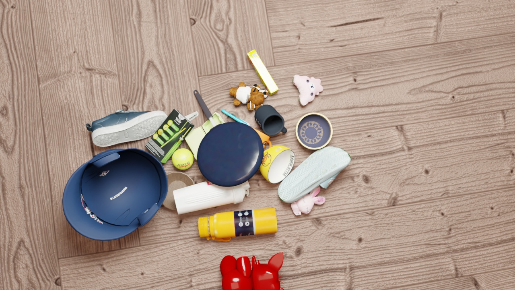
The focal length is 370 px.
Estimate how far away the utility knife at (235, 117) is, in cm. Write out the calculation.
Edge pixels: (220, 109), (249, 125)
Actual size across the line of sight ≈ 10.5 cm
Size in pixels = √((249 − 220)² + (125 − 109)²) = 33 px
Distance from the camera = focal length × actual size / size in pixels = 370 × 10.5 / 33 = 117.7 cm
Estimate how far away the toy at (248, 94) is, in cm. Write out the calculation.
Edge pixels: (229, 94), (268, 94)
Actual size across the line of sight ≈ 12.2 cm
Size in pixels = 268 − 229 = 39 px
Distance from the camera = focal length × actual size / size in pixels = 370 × 12.2 / 39 = 115.7 cm
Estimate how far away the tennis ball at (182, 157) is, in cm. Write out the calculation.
Edge pixels: (171, 159), (194, 159)
Actual size across the line of sight ≈ 6.8 cm
Size in pixels = 194 − 171 = 23 px
Distance from the camera = focal length × actual size / size in pixels = 370 × 6.8 / 23 = 109.4 cm
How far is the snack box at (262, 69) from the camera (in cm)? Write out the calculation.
Edge pixels: (249, 51), (275, 93)
Actual size across the line of sight ≈ 15.5 cm
Size in pixels = √((275 − 249)² + (93 − 51)²) = 49 px
Distance from the camera = focal length × actual size / size in pixels = 370 × 15.5 / 49 = 117.0 cm
